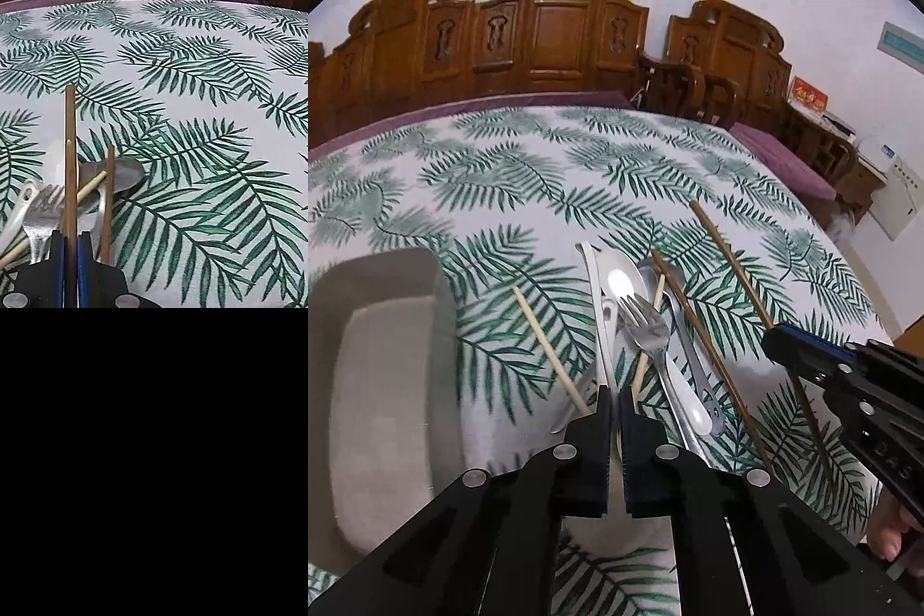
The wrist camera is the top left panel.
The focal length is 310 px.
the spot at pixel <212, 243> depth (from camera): 8 inches.
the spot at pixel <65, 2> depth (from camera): 41 inches.
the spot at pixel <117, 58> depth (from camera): 16 inches.
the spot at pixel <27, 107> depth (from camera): 13 inches.
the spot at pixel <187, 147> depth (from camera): 11 inches.
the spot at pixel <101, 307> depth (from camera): 3 inches.
